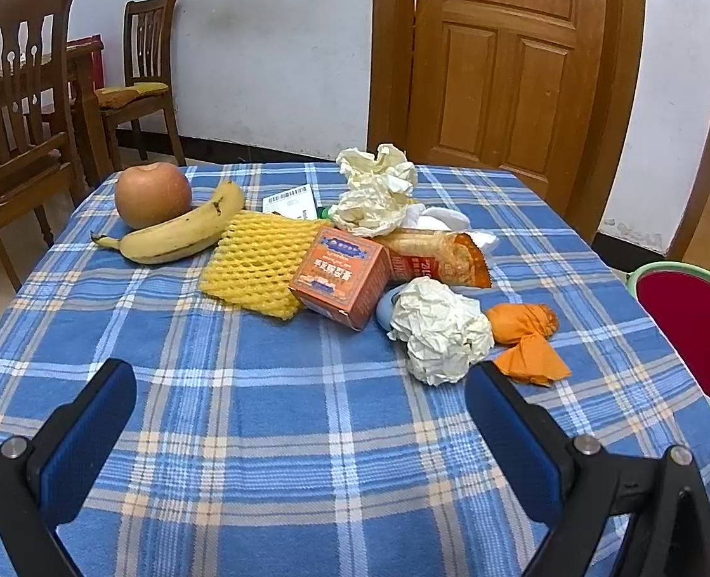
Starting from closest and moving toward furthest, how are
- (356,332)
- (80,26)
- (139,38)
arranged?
(356,332), (139,38), (80,26)

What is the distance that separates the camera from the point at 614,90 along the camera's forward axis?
0.98 m

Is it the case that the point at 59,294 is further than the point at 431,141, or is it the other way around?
the point at 431,141

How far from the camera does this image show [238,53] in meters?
1.43

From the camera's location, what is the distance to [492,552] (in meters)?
0.15

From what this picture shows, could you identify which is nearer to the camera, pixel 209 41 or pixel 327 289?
pixel 327 289

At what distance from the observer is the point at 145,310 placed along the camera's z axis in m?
0.25

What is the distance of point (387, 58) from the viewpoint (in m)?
1.24

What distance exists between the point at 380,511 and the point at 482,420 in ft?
0.33

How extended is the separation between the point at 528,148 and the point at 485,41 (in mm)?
473

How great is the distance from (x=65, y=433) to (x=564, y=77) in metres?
1.67

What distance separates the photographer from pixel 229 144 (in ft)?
5.72

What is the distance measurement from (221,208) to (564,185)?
156.2cm

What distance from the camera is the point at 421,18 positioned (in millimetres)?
1313

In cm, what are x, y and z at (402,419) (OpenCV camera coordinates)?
(2.8, 7.4, 21.1)

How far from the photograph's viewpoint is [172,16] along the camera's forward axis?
4.550ft

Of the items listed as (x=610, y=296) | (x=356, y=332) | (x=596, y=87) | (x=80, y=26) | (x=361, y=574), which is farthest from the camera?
(x=80, y=26)

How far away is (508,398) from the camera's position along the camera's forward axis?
0.286 feet

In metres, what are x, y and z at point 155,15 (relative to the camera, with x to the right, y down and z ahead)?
(-0.914, -1.286, 1.328)

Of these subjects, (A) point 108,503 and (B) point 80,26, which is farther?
(B) point 80,26

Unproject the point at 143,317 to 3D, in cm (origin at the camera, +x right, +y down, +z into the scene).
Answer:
(-14.9, 2.3, 24.8)

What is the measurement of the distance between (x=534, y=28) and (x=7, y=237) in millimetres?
2380
